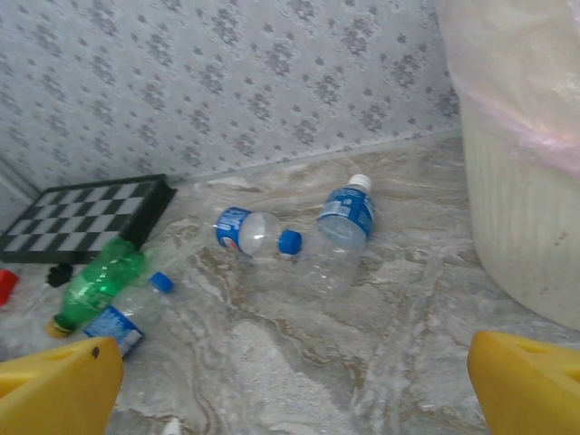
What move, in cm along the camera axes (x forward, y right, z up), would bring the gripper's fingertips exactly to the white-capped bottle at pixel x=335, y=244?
(29.8, 4.8, 0.6)

